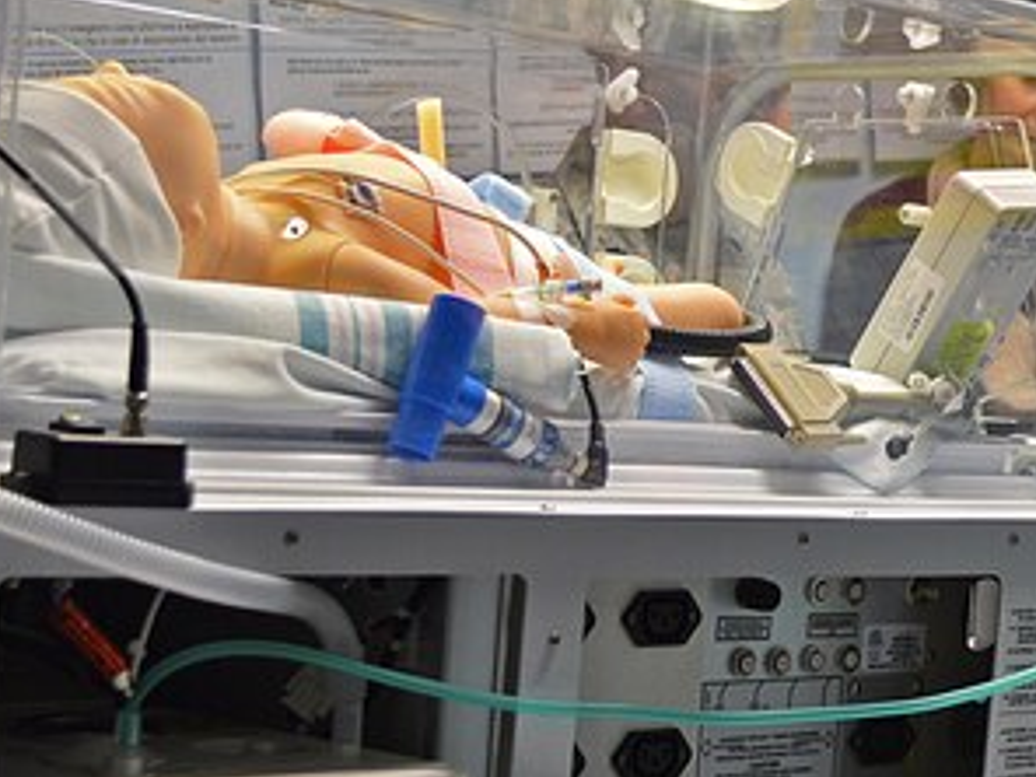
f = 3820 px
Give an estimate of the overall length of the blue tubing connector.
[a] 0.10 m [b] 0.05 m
[a] 0.10 m

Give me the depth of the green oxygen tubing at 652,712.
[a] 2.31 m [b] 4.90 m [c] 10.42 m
[a] 2.31 m

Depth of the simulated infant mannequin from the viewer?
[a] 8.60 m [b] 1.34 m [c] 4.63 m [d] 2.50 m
[d] 2.50 m

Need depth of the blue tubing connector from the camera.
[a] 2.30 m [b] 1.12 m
[a] 2.30 m

